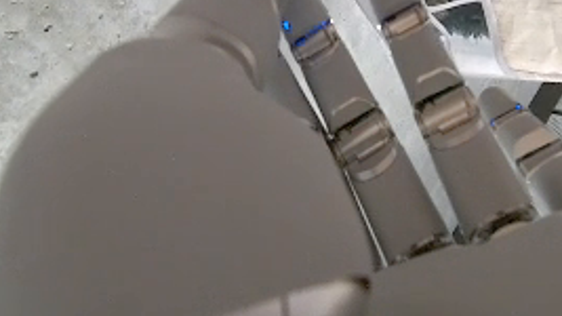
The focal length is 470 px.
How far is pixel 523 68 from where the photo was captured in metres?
0.57

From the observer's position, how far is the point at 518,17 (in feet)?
1.74

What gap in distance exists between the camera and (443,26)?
64.9cm

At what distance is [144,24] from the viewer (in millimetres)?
701

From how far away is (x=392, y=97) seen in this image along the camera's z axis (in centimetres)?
99.6

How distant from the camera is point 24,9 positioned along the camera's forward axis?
0.62 m

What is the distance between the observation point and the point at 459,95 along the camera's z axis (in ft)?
0.36

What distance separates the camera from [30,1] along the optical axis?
626 mm

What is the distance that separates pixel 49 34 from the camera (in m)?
0.65
